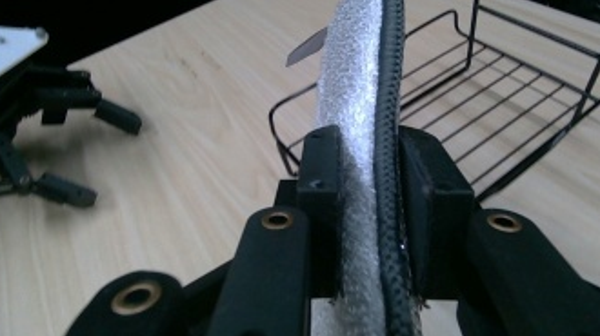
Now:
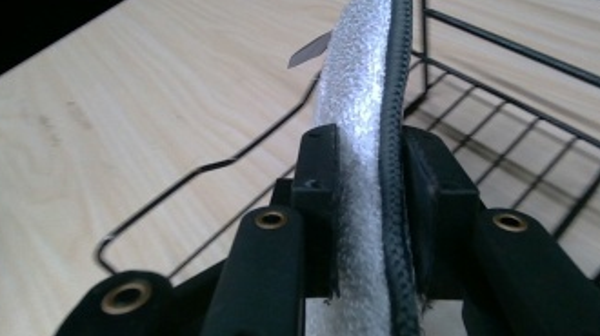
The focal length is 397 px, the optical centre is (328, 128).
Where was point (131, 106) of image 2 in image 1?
[251, 58]
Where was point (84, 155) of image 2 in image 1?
[219, 84]
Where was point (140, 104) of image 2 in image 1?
[258, 57]
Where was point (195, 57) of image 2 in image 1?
[297, 32]
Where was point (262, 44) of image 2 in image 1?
hidden
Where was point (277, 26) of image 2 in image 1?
hidden
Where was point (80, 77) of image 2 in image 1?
[208, 37]
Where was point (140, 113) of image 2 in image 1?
[259, 62]
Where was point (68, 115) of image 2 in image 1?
[202, 60]
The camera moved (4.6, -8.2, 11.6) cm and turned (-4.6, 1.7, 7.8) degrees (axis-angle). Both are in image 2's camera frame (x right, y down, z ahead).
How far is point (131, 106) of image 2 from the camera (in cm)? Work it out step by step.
Match in image 1: (251, 58)
Lens distortion: small
Without the rotation = (251, 58) rotated by (4.6, -1.7, -7.8) degrees = (226, 36)
Disparity in x = 226 - 131 = 95 px
Pixels from centre = 226 - 328 = -102 px
Depth = (focal length * move right - pixels from centre * move ahead) / disparity = (397 * 4.6 - (-102) * 11.6) / 95 = (1826.2 - (-1183.2)) / 95 = 3009.4 / 95 = 31.7 cm
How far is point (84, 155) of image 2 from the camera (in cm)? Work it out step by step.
Match in image 1: (219, 84)
Lens distortion: small
Without the rotation = (219, 84) rotated by (4.6, -1.7, -7.8) degrees = (198, 67)
Disparity in x = 198 - 84 = 114 px
Pixels from centre = 198 - 328 = -130 px
Depth = (focal length * move right - pixels from centre * move ahead) / disparity = (397 * 4.6 - (-130) * 11.6) / 114 = (1826.2 - (-1508)) / 114 = 3334.2 / 114 = 29.2 cm
